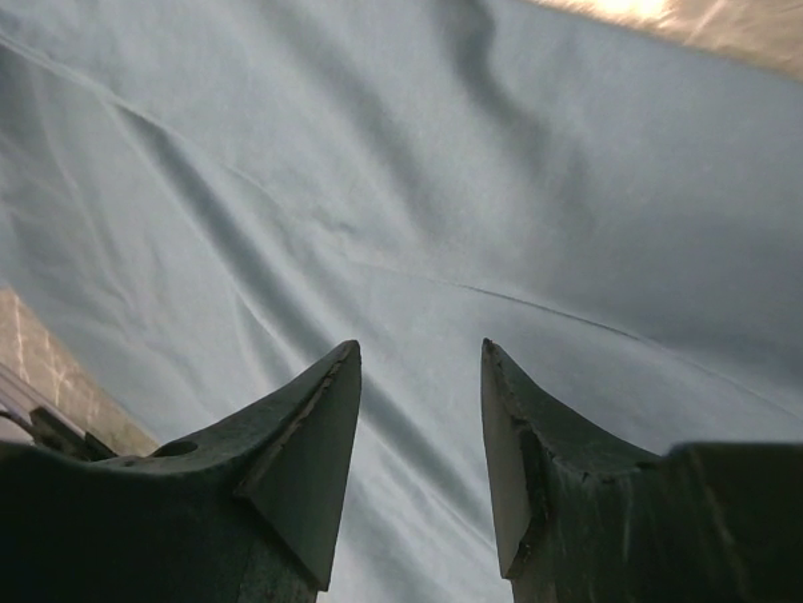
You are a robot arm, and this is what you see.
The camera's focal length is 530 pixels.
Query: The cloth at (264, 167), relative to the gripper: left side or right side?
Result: left
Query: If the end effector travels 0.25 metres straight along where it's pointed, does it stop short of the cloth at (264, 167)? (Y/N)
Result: N.
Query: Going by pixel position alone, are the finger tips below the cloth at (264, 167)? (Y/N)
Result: Y.
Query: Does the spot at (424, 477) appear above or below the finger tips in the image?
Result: Below.
